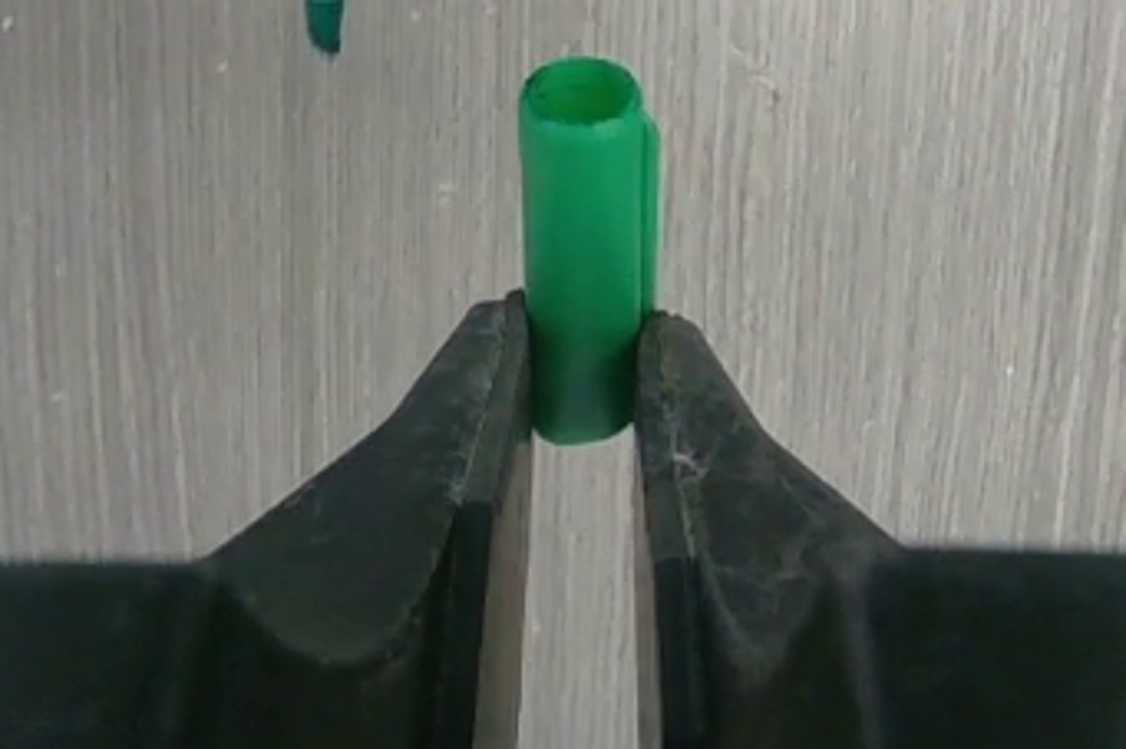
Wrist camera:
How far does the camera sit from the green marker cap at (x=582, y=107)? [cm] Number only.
12.4
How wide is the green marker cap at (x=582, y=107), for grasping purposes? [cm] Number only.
1.2
